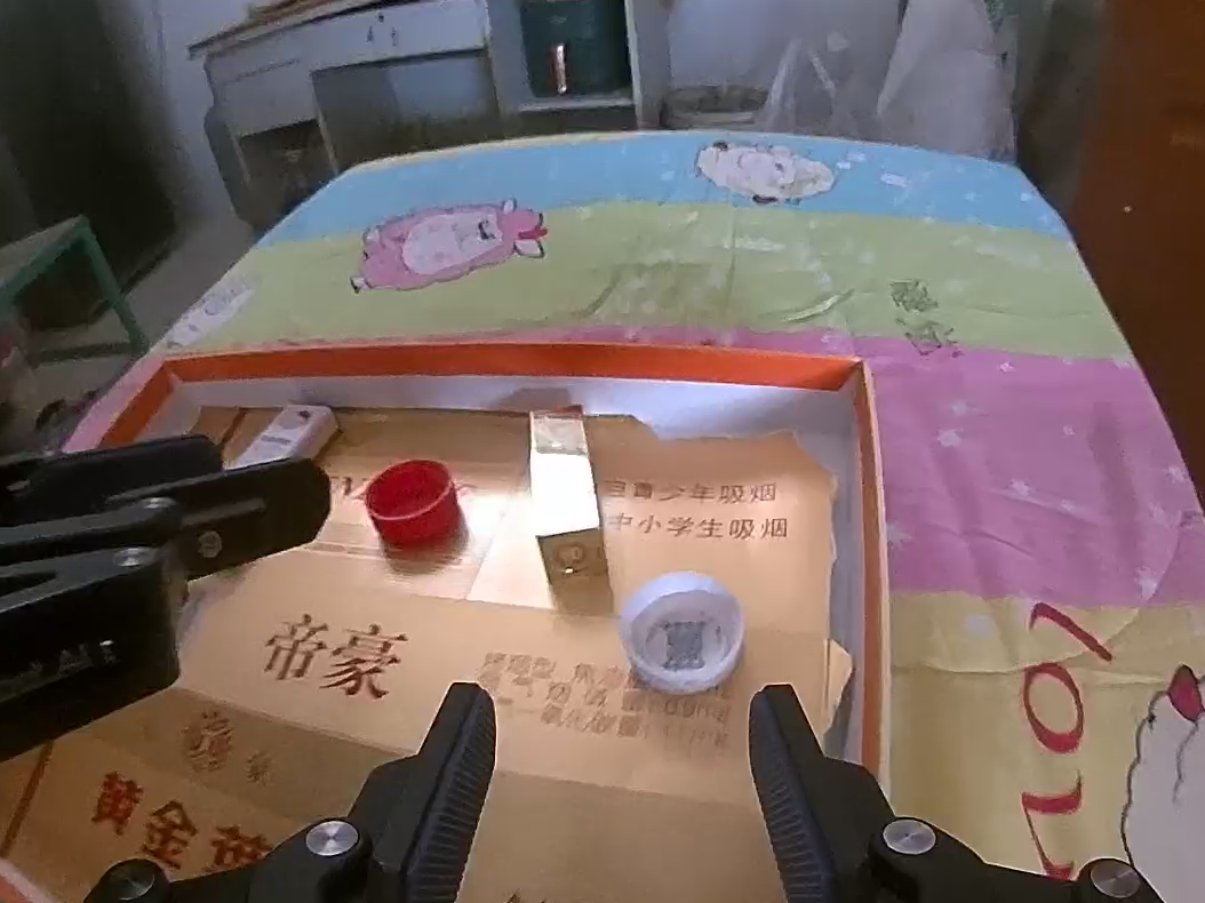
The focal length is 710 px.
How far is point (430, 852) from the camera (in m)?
0.078
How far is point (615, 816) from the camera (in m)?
0.157
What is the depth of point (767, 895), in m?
0.141
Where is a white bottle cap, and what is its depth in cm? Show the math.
Pixel: (681, 621)
Endpoints: (664, 574), (703, 691)
Size in the image = √((703 − 664)² + (691 − 574)²) = 123 px
Physical size ≈ 3.2 cm
Distance = focal length × physical size / size in the image = 710 × 3.2 / 123 = 18.5 cm
